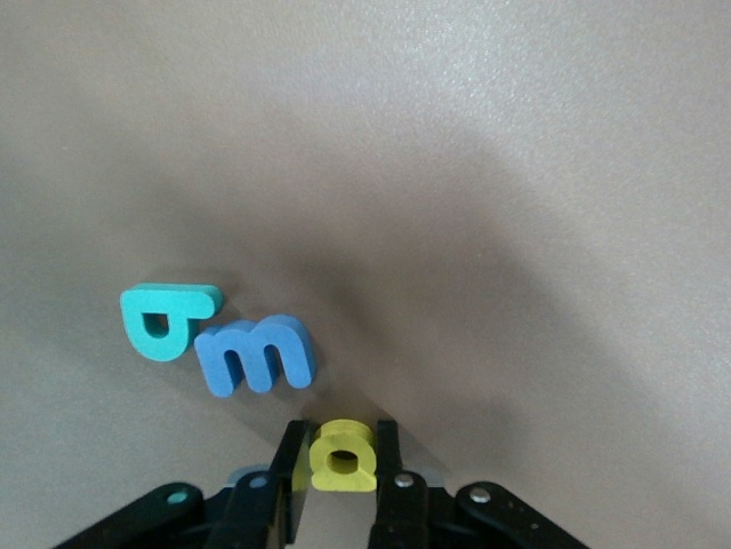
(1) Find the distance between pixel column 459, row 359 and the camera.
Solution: 5.7in
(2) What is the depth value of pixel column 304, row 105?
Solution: 4.9in
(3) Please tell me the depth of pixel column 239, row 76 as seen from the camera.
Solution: 4.9in
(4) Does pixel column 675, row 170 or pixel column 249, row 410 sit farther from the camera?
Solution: pixel column 249, row 410
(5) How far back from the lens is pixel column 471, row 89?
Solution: 4.7in
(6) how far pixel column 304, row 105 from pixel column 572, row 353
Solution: 4.4in
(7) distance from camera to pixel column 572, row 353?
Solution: 5.6in
